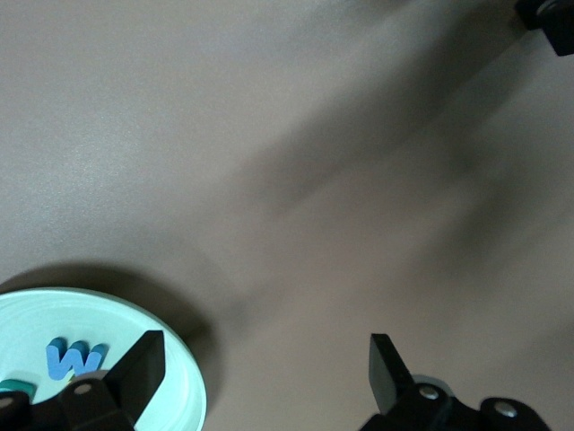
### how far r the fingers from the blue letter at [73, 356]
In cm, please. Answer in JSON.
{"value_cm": 18.3}

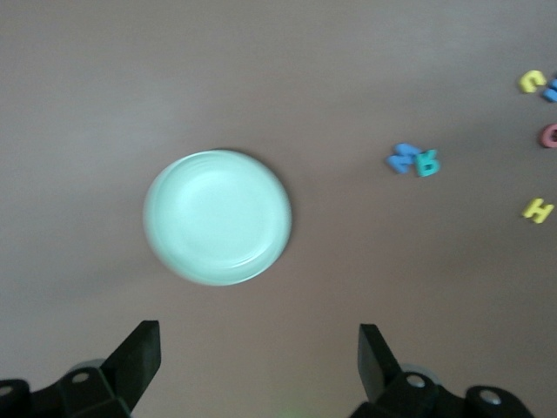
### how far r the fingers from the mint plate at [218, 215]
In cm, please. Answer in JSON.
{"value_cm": 35.0}

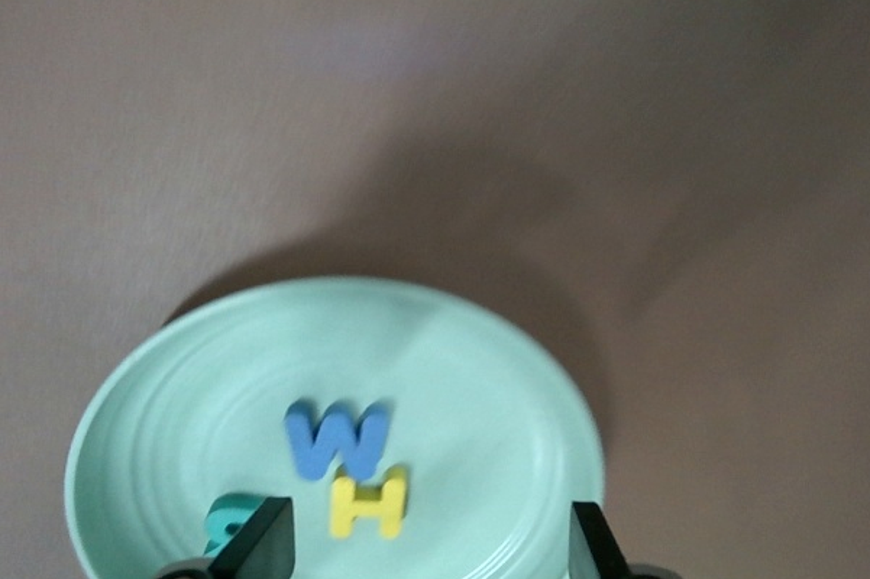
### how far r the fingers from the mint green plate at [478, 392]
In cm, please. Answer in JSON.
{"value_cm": 7.0}

